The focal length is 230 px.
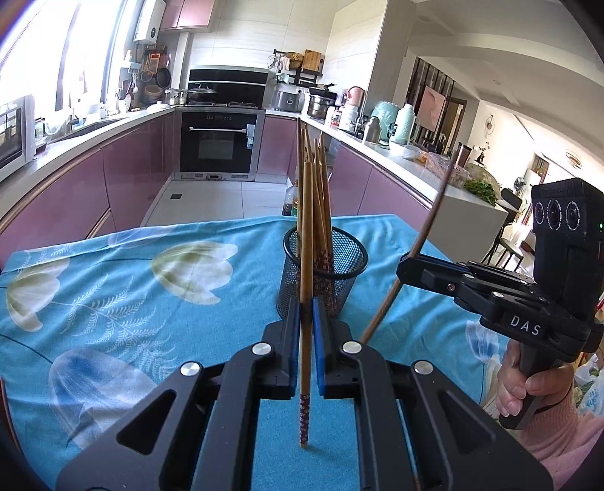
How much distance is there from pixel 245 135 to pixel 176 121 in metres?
0.731

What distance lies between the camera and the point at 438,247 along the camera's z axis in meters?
0.761

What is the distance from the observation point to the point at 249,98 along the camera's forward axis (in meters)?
2.170

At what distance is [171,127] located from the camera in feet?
5.760

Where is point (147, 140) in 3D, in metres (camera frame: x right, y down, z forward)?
(-1.117, -0.735, 1.259)

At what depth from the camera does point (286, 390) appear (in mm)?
67

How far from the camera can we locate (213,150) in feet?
6.853

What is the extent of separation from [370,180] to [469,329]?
0.845 meters

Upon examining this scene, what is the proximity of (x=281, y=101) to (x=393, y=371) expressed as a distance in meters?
2.579

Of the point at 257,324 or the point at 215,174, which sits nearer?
the point at 257,324

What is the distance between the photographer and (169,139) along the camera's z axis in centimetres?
179.4

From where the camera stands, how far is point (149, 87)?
1656 mm

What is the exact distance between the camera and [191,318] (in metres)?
0.237

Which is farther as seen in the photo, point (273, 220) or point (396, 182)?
point (396, 182)

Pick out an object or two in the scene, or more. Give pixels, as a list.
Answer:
- light chopstick (306, 226)

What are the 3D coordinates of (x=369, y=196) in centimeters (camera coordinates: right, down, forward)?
(30.0, -22.0, 103.4)

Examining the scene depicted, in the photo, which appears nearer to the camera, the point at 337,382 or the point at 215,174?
the point at 337,382

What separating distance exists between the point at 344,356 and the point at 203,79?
282.7 cm
